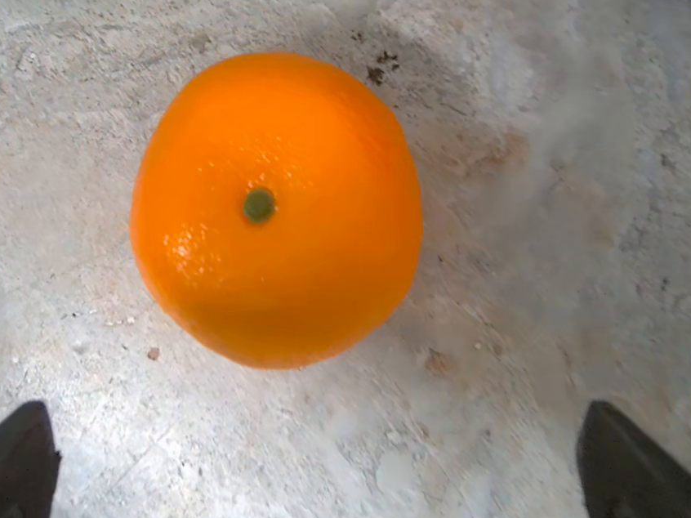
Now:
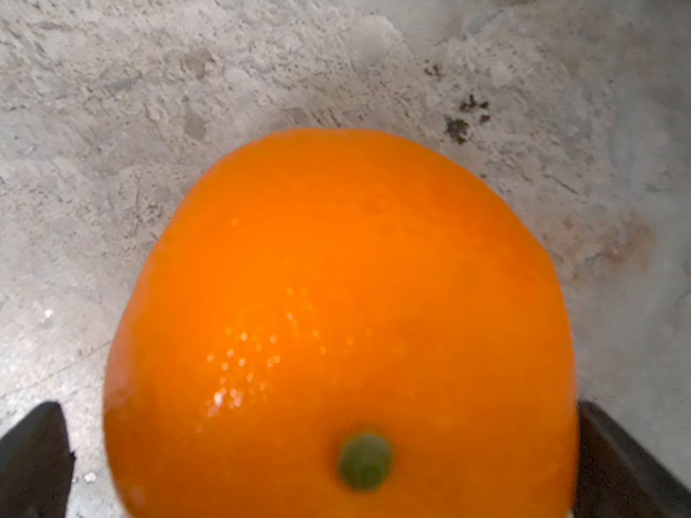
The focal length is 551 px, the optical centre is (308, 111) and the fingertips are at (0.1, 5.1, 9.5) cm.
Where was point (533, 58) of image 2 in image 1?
[429, 23]
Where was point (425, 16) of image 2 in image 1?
[350, 1]
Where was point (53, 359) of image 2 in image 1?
[109, 241]
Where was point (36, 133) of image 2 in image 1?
[99, 94]
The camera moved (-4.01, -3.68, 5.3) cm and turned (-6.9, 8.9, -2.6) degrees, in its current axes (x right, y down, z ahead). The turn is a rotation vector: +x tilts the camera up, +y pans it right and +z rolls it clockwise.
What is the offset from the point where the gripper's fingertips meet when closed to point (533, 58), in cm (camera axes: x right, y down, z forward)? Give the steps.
In image 1: (429, 23)
Lens distortion: small
Without the rotation = (429, 23) rotated by (6.9, -8.9, 2.6) degrees = (349, -40)
Shift in x = 349 − 533 = -184 px
Pixels from centre = 349 − 308 = 41 px
Depth = (focal length × move right − pixels from centre × move ahead) / shift = (551 × (-4.01) − 41 × 5.3) / (-184) = (-2209.51 − 217.3) / (-184) = -2426.81 / (-184) = 13.2 cm
Right of the camera = (x − centre x) × depth / focal length = (533 − 308) × 13.2 / 551 = 5.4 cm
Down from the camera = (y − centre y) × depth / focal length = (58 − 111) × 13.2 / 551 = -1.3 cm
Offset = (right, down, depth) − fingertips = (5.4, -1.3, 13.2) − (0.1, 5.1, 9.5) = (5.3, -6.4, 3.7) cm
Between the fingers? no
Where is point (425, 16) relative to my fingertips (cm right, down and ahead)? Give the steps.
In image 1: (350, 1)
Lens distortion: small
Without the rotation = (350, 1) rotated by (6.9, -8.9, 2.6) degrees = (271, -70)
Shift in x = 271 − 425 = -154 px
Pixels from centre = 271 − 308 = -37 px
Depth = (focal length × move right − pixels from centre × move ahead) / shift = (551 × (-4.01) − (-37) × 5.3) / (-154) = (-2209.51 − (-196.1)) / (-154) = -2013.41 / (-154) = 13.1 cm
Right of the camera ≈ 2.8 cm
Down from the camera ≈ -2.1 cm
Offset = (right, down, depth) − fingertips = (2.8, -2.1, 13.1) − (0.1, 5.1, 9.5) = (2.7, -7.2, 3.6) cm
Between the fingers? no
